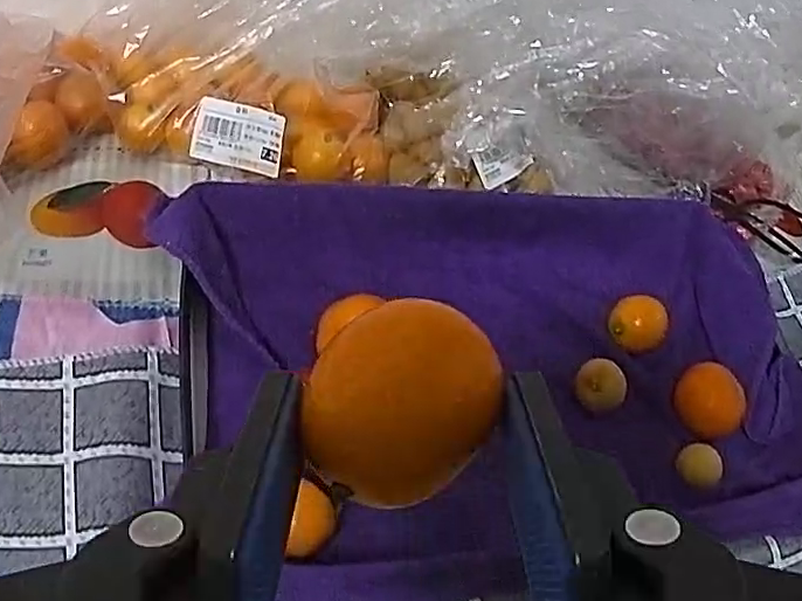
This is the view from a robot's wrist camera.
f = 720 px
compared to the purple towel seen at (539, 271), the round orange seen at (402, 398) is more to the left in this shot.
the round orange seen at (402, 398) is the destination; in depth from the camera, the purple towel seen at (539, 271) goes closer
